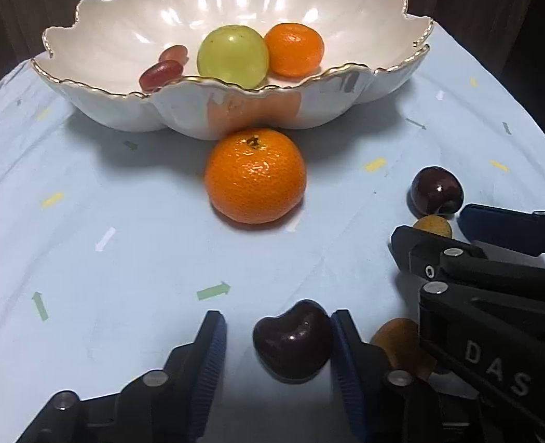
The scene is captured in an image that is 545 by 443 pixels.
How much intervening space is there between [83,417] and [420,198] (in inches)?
6.59

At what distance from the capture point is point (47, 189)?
16.4 centimetres

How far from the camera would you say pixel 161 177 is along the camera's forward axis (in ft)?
0.560

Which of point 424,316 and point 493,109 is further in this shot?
point 493,109

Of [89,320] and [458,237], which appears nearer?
[89,320]

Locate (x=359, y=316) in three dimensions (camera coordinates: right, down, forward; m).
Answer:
(0.038, 0.041, 0.130)

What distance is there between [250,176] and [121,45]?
0.211 m

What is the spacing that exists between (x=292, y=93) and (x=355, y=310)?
9.6 cm

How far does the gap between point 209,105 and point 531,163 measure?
23.2 cm

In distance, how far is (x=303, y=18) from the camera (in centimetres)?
27.1

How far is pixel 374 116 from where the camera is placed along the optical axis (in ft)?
0.668

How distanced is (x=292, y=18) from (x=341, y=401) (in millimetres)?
321

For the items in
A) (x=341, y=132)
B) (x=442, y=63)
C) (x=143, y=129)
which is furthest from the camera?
(x=442, y=63)

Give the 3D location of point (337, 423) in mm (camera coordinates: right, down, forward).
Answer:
(25, 78, 104)

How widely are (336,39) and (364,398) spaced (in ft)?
0.919

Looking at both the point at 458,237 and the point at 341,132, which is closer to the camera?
the point at 458,237

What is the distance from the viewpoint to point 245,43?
0.586ft

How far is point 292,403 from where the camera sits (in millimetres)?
109

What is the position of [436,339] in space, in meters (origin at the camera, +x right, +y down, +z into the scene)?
(0.041, 0.029, 0.068)

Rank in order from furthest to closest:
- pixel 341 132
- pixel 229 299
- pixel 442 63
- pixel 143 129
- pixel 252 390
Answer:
1. pixel 442 63
2. pixel 341 132
3. pixel 143 129
4. pixel 229 299
5. pixel 252 390

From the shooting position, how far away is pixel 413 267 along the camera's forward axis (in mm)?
117

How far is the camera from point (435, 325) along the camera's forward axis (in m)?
0.068

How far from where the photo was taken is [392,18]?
209mm
